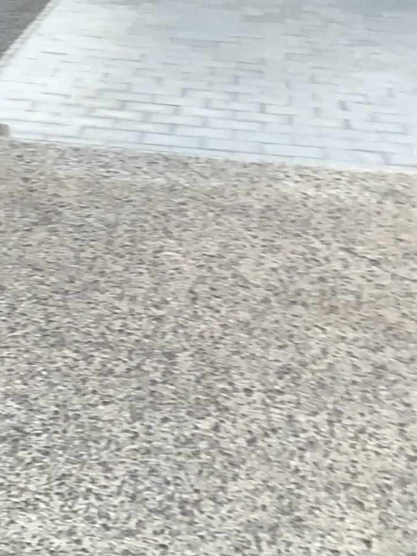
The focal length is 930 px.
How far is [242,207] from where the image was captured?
310 centimetres

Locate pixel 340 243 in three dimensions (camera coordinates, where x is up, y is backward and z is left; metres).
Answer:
(0.11, -2.93, -0.41)

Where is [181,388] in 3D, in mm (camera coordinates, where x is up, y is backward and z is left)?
(-265, -2231, 66)

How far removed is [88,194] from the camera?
10.2 ft

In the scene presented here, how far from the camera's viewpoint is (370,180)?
3.36m

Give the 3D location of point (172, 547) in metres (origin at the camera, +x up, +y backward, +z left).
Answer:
(-0.52, -1.81, 0.07)

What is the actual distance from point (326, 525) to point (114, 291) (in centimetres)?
97

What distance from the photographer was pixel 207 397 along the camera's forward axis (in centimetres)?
221

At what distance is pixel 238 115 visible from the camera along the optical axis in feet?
13.4

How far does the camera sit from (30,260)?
269 centimetres

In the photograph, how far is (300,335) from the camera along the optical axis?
2461 millimetres

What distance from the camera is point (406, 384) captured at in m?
2.32

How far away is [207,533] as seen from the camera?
6.05ft
